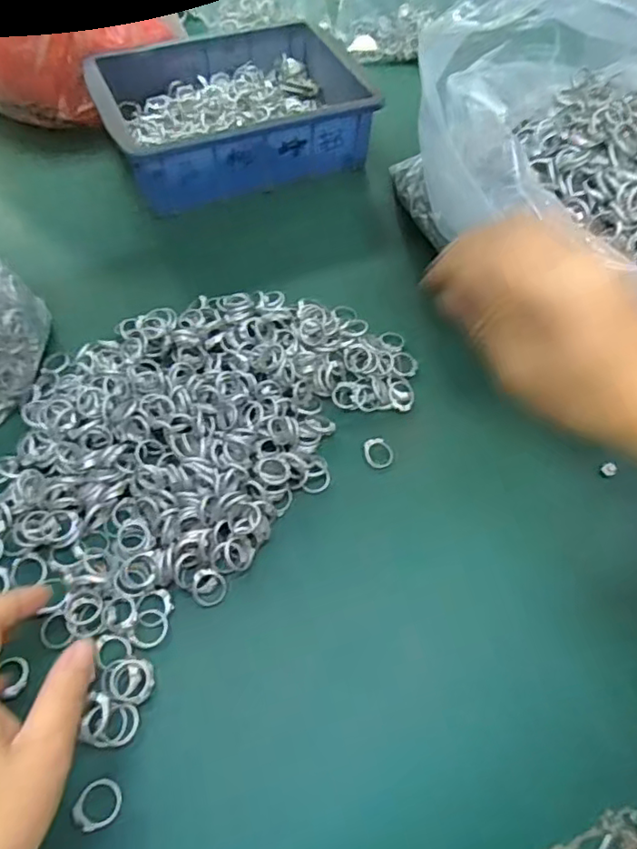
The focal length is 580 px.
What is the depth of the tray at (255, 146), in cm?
56.8
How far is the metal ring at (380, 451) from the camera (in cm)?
40.2
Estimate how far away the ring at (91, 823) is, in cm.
28.4
